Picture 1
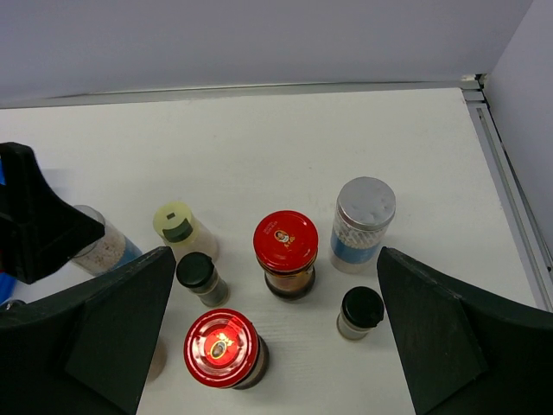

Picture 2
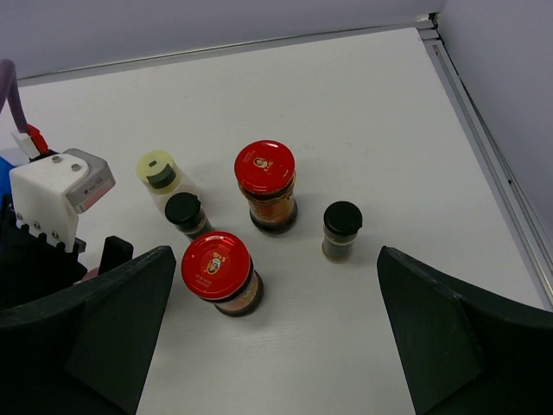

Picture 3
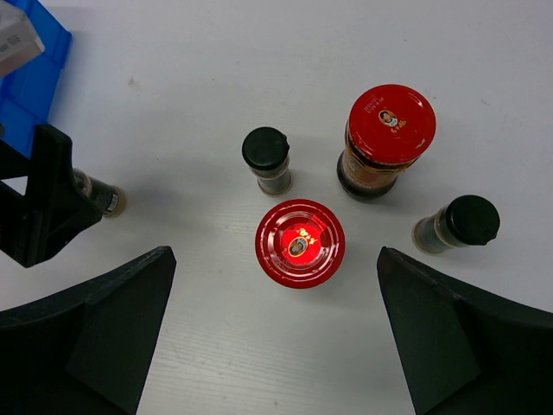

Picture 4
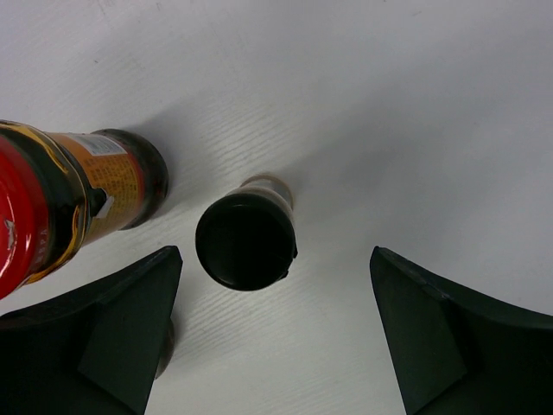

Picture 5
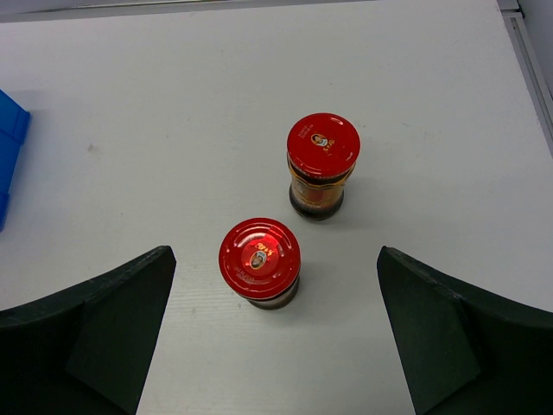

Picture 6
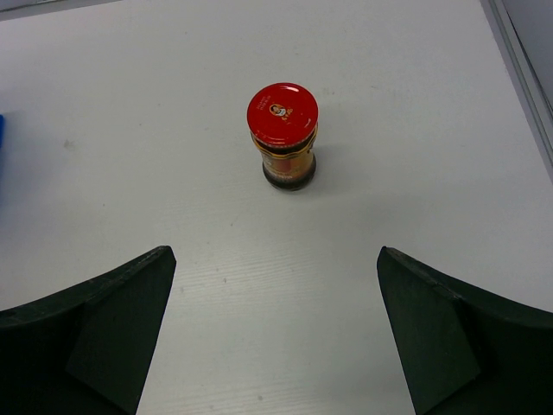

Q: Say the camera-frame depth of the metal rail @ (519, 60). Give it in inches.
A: Approx. 18.8 inches
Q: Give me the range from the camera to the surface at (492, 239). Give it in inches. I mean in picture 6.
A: Approx. 15.1 inches
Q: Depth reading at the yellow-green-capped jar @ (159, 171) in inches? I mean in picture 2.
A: Approx. 16.0 inches
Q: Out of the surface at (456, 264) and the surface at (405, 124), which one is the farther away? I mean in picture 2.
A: The surface at (405, 124)
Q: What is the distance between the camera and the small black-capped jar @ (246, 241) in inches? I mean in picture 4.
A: Approx. 5.3 inches
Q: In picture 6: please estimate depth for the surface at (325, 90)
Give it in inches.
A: Approx. 18.3 inches
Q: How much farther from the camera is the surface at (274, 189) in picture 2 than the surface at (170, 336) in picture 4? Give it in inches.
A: 4.0 inches
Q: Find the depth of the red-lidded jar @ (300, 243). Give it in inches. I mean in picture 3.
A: Approx. 9.7 inches
